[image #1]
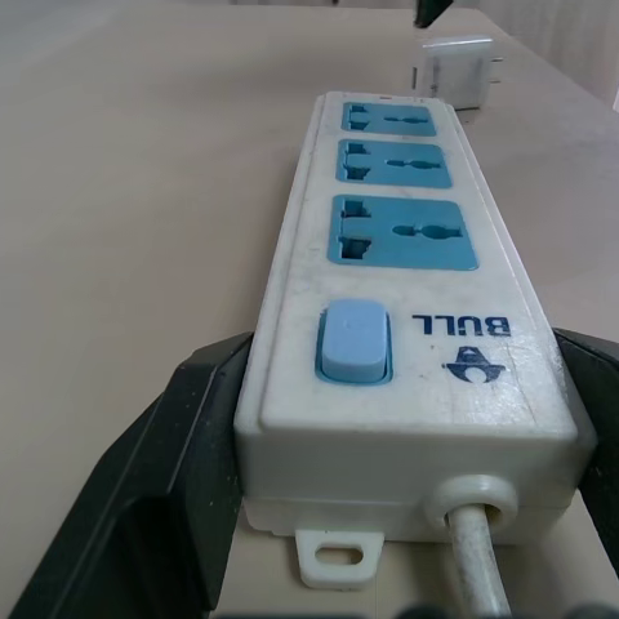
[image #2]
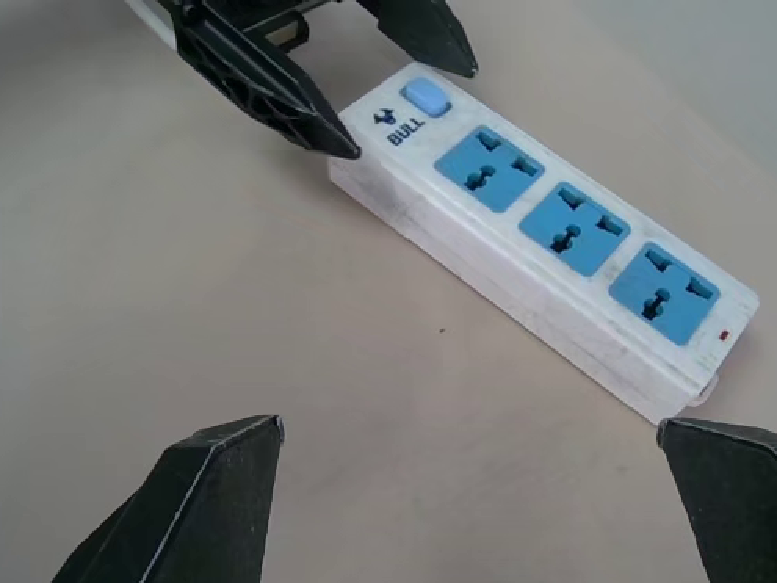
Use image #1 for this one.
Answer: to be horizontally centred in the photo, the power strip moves left.
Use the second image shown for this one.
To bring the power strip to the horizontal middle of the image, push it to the left.
